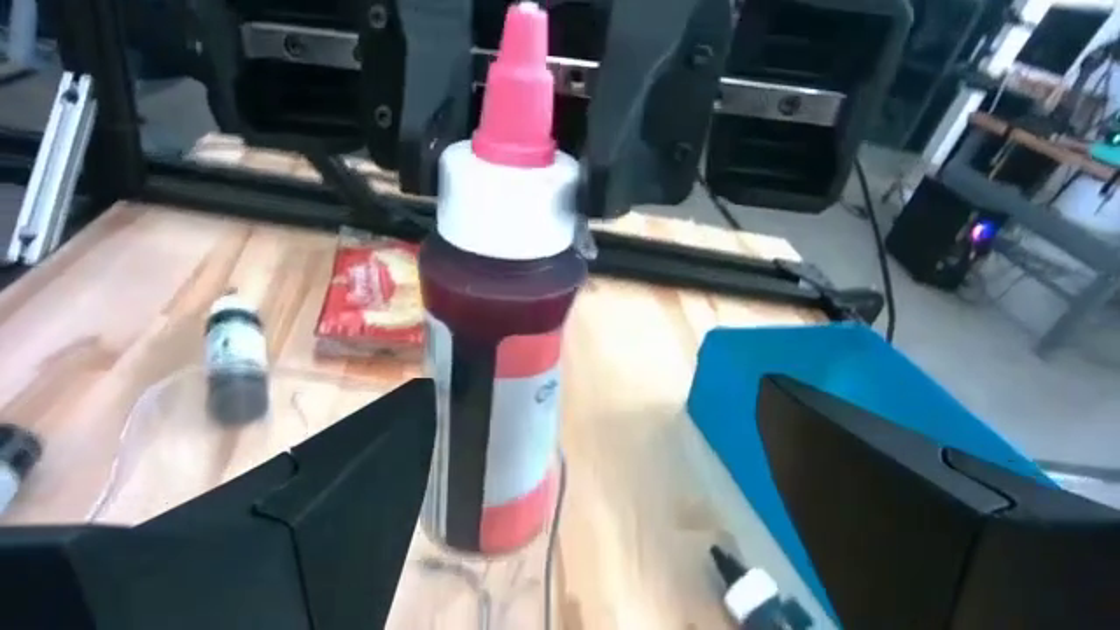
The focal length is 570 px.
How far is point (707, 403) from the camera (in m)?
0.426
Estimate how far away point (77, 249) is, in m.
0.438
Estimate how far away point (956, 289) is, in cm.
314.6
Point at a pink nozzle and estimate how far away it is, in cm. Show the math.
Location: (515, 142)
Endpoints: (487, 84), (553, 84)
Size in the image = 553 - 487 = 66 px
Actual size: about 1.1 cm
Depth = focal length * actual size / size in the image = 570 * 1.1 / 66 = 9.5 cm
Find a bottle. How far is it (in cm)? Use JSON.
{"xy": [503, 270], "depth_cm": 9.8}
